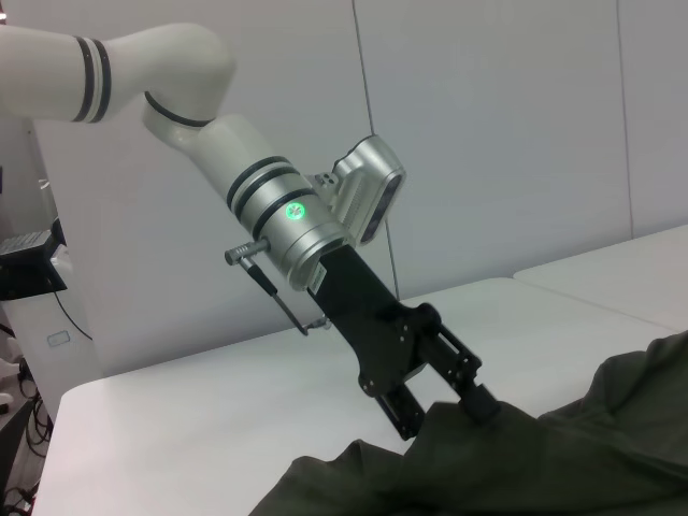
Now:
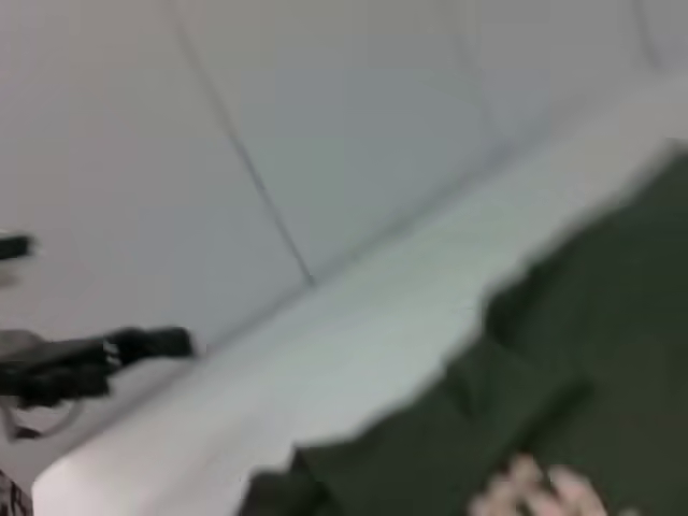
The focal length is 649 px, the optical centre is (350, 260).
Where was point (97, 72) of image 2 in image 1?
[272, 17]
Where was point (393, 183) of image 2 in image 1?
[516, 227]
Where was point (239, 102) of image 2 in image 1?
[393, 92]
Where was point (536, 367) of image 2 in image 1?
[653, 460]
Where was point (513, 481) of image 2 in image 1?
out of view
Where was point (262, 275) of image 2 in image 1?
hidden
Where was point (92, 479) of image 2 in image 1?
[124, 406]
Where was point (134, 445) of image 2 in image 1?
[175, 388]
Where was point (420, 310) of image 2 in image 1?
[515, 358]
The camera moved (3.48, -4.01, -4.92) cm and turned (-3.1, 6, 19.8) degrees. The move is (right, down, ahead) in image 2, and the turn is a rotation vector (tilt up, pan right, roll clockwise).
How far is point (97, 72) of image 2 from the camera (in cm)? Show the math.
Match in image 1: (272, 17)
Lens distortion: small
With the camera's turn undone = (272, 17) rotated by (3.1, -6, -19.8) degrees = (113, 25)
Disparity in y = 25 - 72 = -47 px
Pixels from centre = 25 - 260 = -235 px
Depth = (focal length * move down - pixels from centre * move ahead) / disparity = (649 * (-4.01) - (-235) * (-4.92)) / (-47) = (-2602.49 - 1156.2) / (-47) = -3758.69 / (-47) = 80.0 cm
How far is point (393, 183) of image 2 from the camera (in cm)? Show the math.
Match in image 1: (516, 227)
Lens distortion: small
With the camera's turn undone = (516, 227) rotated by (3.1, -6, -19.8) degrees = (421, 151)
Disparity in y = 151 - 183 = -32 px
Pixels from centre = 151 - 260 = -109 px
Depth = (focal length * move down - pixels from centre * move ahead) / disparity = (649 * (-4.01) - (-109) * (-4.92)) / (-32) = (-2602.49 - 536.28) / (-32) = -3138.77 / (-32) = 98.1 cm
